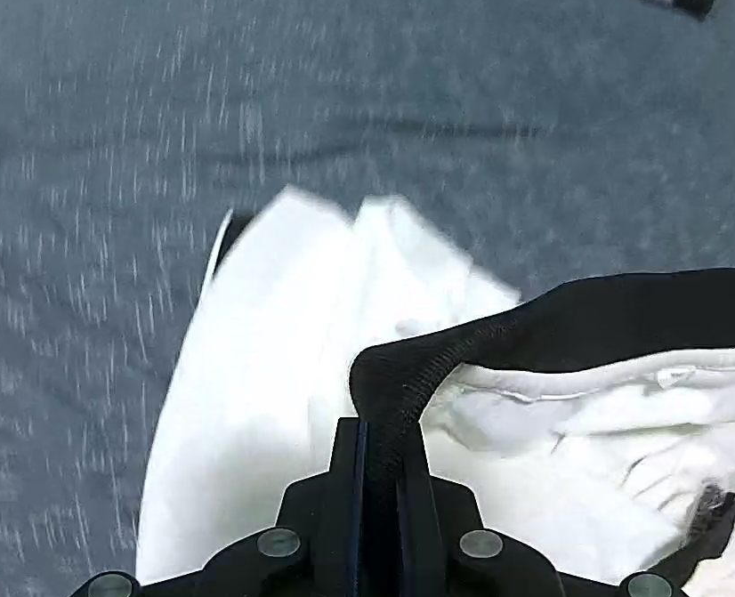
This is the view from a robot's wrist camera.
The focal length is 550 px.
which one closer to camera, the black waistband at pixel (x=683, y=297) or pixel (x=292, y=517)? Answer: pixel (x=292, y=517)
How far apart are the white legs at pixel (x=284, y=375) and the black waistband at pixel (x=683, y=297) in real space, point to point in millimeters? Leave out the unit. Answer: 133
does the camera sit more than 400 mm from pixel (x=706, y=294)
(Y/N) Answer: N
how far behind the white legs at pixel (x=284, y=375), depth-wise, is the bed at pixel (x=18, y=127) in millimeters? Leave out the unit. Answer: 59
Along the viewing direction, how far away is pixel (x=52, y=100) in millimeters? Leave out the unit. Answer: 252
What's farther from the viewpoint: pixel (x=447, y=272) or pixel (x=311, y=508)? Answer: pixel (x=447, y=272)
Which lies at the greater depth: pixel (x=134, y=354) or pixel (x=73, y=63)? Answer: pixel (x=73, y=63)
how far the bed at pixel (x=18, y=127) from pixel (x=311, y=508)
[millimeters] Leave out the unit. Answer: 264
